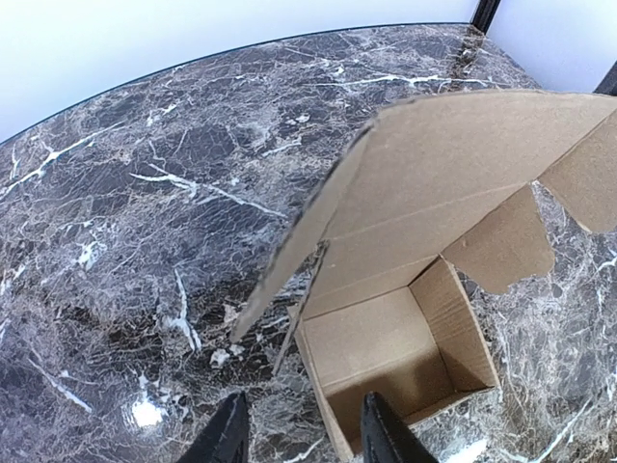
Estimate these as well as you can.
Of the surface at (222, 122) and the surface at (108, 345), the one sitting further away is the surface at (222, 122).
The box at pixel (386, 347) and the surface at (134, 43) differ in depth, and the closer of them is the box at pixel (386, 347).
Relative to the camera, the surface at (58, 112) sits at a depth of 379 millimeters.
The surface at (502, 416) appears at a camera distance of 215 millimeters.
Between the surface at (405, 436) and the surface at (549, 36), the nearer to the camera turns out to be the surface at (405, 436).
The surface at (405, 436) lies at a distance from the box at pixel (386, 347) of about 187 millimeters.
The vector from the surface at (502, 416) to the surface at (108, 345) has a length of 338 millimeters.
